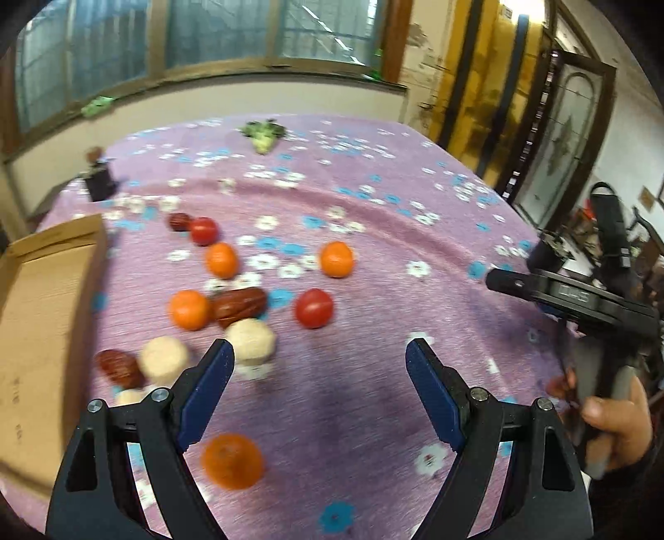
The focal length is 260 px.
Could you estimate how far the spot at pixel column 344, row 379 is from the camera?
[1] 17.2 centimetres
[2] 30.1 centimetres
[1]

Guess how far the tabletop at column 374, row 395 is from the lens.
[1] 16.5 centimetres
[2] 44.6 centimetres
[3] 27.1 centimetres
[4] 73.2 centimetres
[1]

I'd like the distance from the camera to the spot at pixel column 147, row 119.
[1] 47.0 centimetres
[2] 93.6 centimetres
[2]

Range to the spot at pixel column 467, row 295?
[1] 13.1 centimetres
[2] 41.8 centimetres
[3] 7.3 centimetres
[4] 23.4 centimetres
[4]

